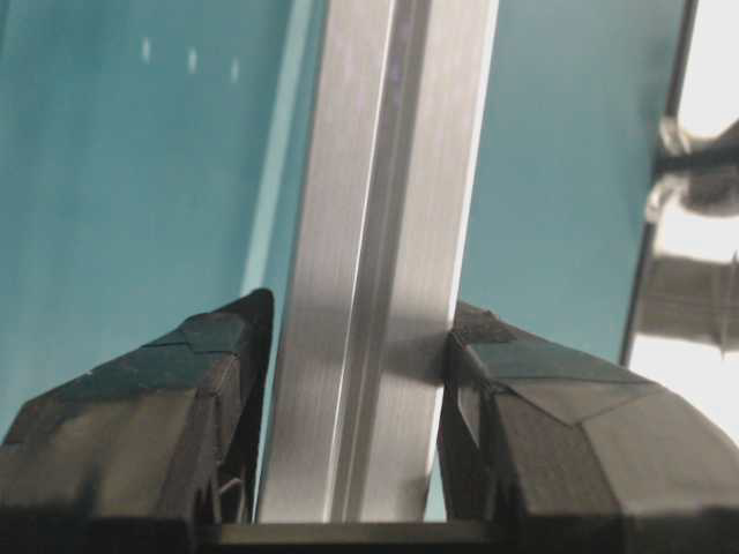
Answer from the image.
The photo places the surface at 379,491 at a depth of 12.7 cm.
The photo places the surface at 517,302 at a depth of 55.6 cm.
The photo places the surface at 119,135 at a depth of 49.6 cm.
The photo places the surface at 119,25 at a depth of 48.7 cm.
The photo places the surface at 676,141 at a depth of 55.6 cm.
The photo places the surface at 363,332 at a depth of 12.5 cm.
